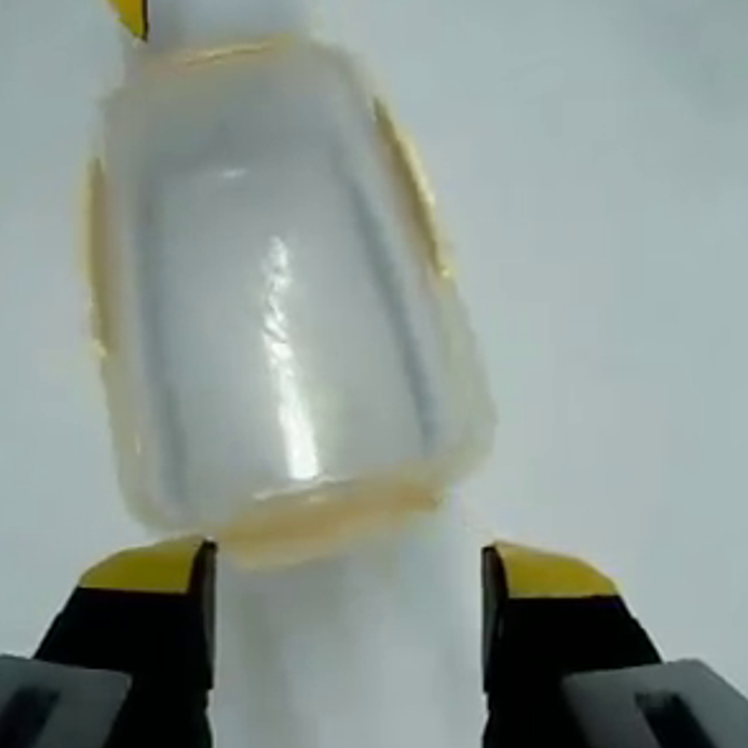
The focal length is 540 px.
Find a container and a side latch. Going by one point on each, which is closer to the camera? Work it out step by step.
Container: at (281, 291), depth ≈ 23.1 cm
Side latch: at (408, 174), depth ≈ 25.9 cm
Compare the depths: 23.1 < 25.9
Closer to the camera: container
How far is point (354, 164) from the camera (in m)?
0.259
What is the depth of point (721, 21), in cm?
36.2
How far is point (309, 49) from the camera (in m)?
0.291
